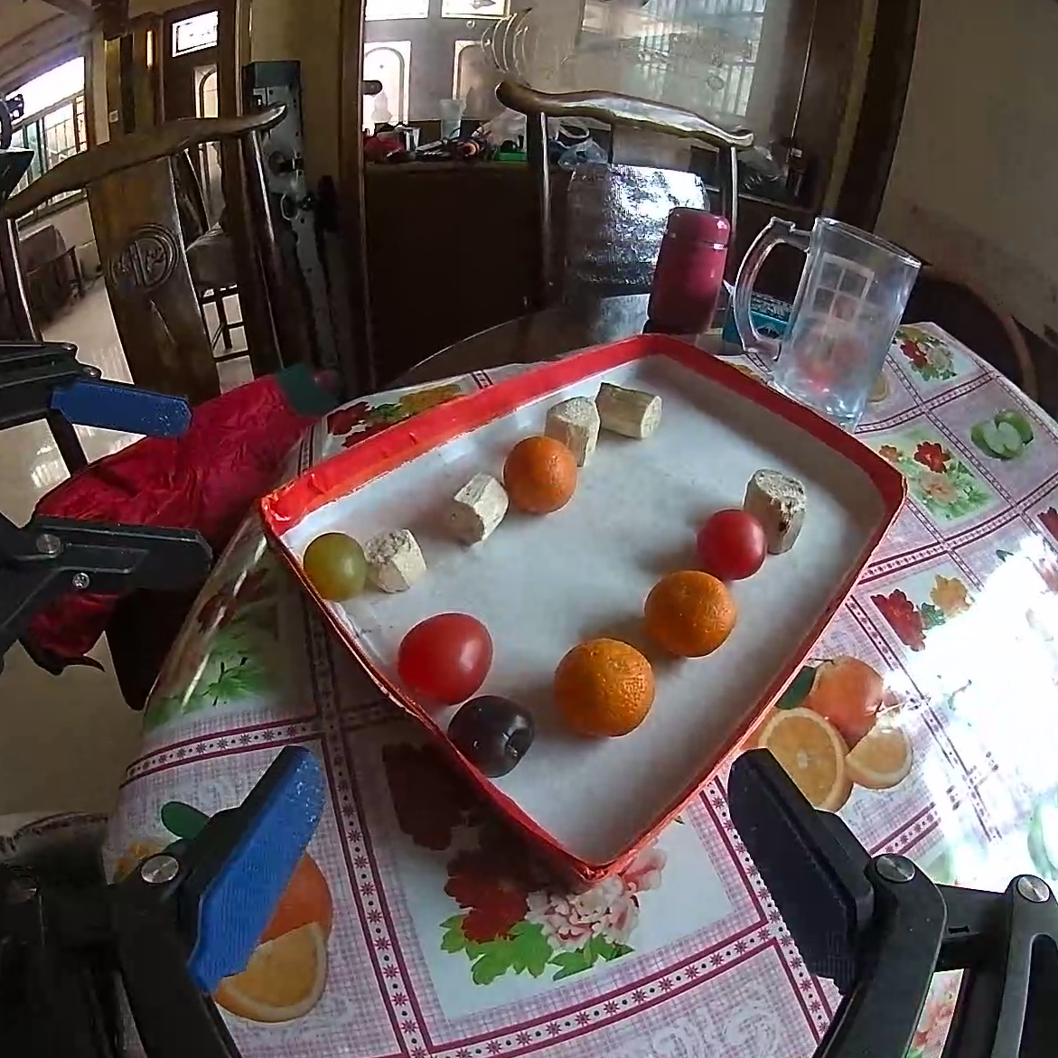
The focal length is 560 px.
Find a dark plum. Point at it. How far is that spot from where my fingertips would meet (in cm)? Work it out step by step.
Where the fingertips would meet: pixel (527, 753), depth ≈ 12.9 cm
Dark plum: pixel (491, 734), depth ≈ 16.9 cm
Ahead = object depth - fingertip depth = 16.9 - 12.9 = 4.0 cm
Right of the fingertips ≈ -1.1 cm
Down from the fingertips ≈ 0.5 cm
Distance = sqrt(ahead^2 + right^2 + down^2) = sqrt(4.0^2 + (-1.1)^2 + 0.5^2) = 4.2 cm
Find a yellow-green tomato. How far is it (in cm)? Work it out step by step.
Position in the image: (335, 566)
Edges: (311, 583), (361, 549)
Size in the image = sqrt((361 - 311)^2 + (583 - 549)^2) = 60 px
Physical size ≈ 2.4 cm
Depth = focal length * physical size / size in the image = 560 * 2.4 / 60 = 22.4 cm
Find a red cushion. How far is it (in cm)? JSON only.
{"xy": [184, 493], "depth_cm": 53.9}
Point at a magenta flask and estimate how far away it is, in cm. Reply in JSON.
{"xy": [690, 267], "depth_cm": 46.3}
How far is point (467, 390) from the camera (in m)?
0.347
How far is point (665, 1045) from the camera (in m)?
0.127
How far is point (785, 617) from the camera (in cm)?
23.6
